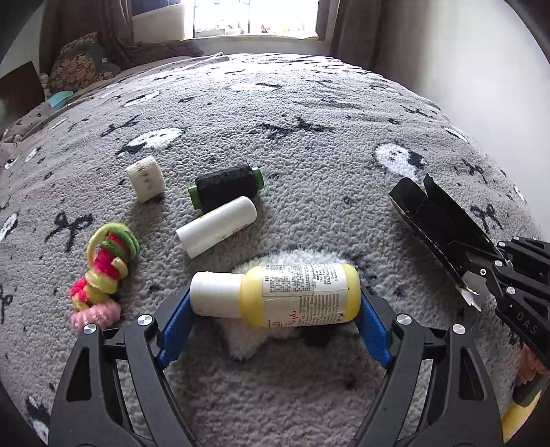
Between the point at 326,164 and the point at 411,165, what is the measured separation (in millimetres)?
121

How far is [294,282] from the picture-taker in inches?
3.64

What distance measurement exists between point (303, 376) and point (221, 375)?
1.64 inches

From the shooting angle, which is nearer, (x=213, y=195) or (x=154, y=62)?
(x=213, y=195)

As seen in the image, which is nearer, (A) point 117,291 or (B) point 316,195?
(A) point 117,291

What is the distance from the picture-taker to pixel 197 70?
490 mm

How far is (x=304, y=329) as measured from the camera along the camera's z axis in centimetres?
10.3

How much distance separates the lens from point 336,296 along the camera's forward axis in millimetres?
90

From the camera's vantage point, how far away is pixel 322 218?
153 millimetres

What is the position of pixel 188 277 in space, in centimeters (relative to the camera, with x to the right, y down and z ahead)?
(-5.3, 3.4, 11.7)

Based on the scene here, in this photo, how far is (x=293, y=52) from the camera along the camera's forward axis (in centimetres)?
115.7

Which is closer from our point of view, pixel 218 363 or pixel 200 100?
pixel 218 363

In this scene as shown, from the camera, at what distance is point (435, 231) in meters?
0.12

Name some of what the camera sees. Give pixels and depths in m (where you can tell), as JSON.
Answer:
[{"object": "small white roll", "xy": [145, 178], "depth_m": 0.140}, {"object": "black thread spool", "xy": [226, 185]}, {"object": "grey fleece blanket", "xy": [309, 144], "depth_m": 0.220}, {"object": "white tube", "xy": [216, 225], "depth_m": 0.126}, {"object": "yellow lotion bottle", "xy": [285, 295], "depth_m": 0.090}]

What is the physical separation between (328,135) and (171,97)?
1.028ft

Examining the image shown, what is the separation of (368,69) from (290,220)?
5.602 feet

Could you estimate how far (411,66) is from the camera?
0.98 metres

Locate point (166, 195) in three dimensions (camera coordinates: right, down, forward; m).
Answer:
(-0.093, -0.022, 0.162)
